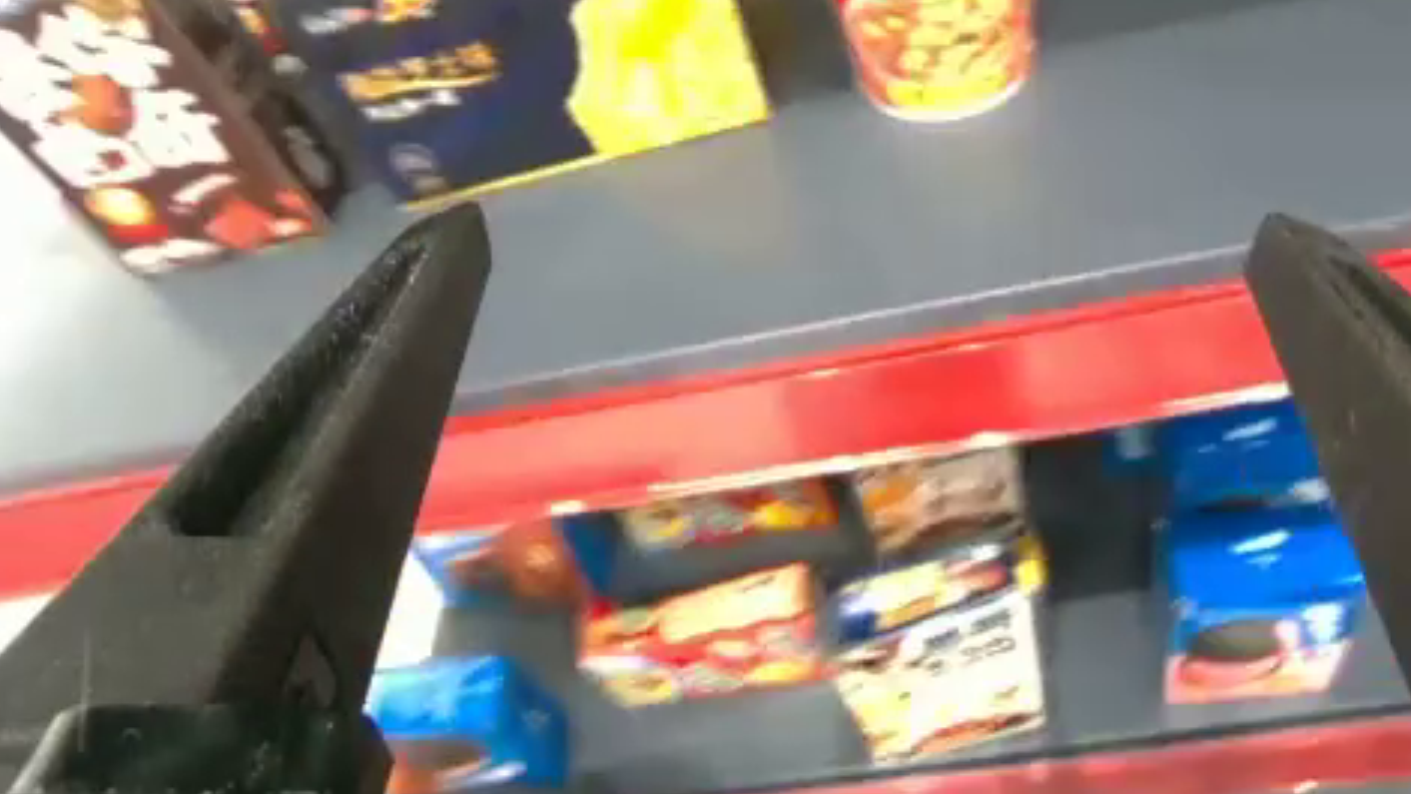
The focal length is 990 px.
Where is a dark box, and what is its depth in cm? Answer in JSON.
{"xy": [55, 4], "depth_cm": 33.2}
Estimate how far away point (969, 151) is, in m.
0.36
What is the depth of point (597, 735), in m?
0.66
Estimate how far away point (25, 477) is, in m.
0.34
